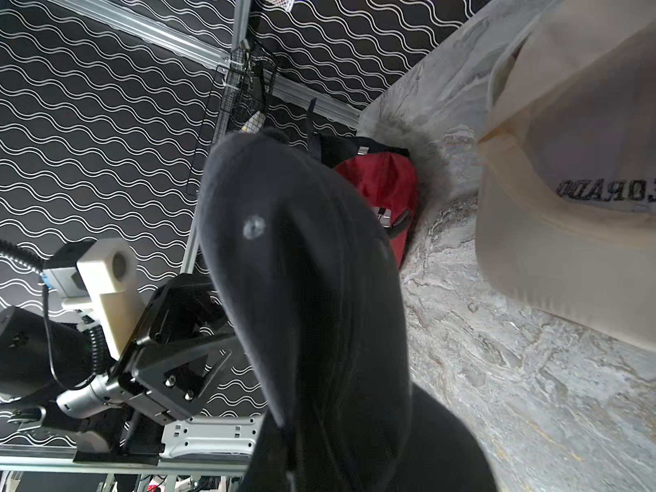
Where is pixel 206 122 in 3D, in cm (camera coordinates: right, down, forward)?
(-34.8, -32.5, 73.2)

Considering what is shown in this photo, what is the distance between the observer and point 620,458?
0.251 m

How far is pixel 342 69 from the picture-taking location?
73.0 centimetres

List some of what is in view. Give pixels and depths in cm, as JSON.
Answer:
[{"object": "beige cap", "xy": [593, 171], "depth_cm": 27.0}]

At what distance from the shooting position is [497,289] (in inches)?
11.48

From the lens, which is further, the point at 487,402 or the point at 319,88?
the point at 319,88

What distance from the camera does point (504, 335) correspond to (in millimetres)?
345

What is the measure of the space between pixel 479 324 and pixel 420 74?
490 millimetres

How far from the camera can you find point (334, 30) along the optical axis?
24.37 inches

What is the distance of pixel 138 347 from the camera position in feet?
0.693

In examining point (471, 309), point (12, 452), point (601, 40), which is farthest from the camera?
point (12, 452)

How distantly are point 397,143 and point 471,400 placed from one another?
1.543ft

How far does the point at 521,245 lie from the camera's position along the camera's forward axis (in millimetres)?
274

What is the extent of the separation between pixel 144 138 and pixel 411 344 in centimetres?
77.0

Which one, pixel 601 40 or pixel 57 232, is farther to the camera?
pixel 57 232

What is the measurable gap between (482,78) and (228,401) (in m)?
0.887

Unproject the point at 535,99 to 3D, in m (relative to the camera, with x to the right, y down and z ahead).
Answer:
(0.163, -0.110, 0.242)

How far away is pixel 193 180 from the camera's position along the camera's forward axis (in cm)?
71.9
